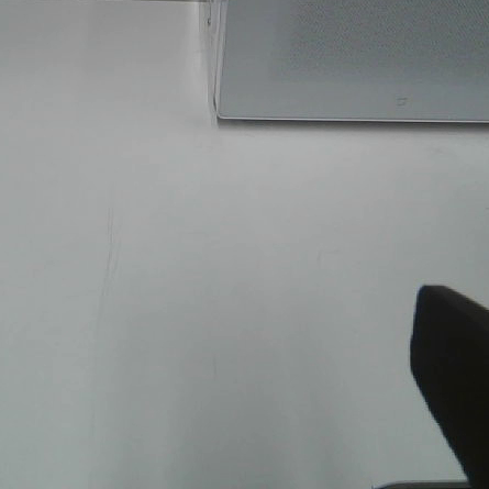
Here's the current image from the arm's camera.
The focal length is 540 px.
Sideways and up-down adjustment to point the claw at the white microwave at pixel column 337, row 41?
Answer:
Right 0.130 m, up 0.033 m.
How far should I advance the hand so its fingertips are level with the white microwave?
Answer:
Around 0.408 m.
